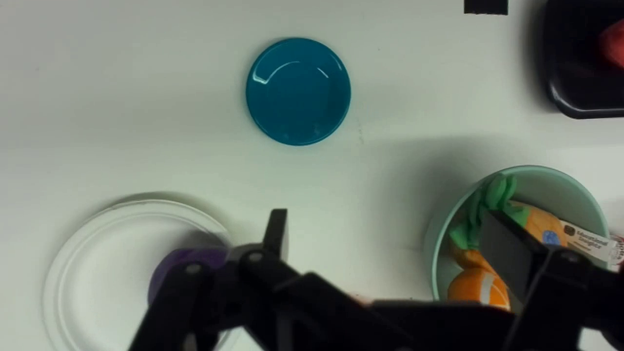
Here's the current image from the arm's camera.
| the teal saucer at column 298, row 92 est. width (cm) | 10.1 |
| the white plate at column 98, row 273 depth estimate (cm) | 32.8 |
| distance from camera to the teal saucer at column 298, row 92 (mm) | 344 |
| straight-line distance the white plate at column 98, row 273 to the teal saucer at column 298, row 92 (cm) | 24.9 |
